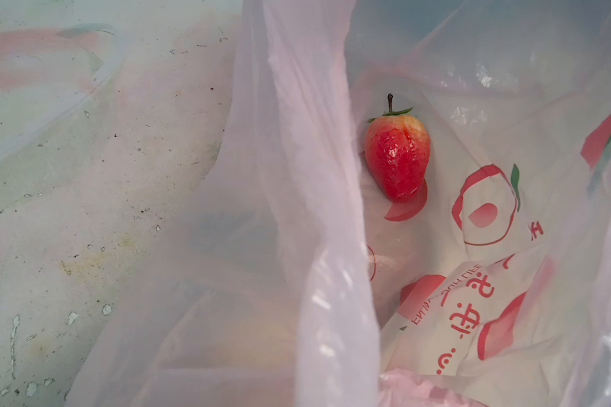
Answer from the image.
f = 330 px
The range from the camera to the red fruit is 0.266 m.
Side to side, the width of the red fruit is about 0.056 m.
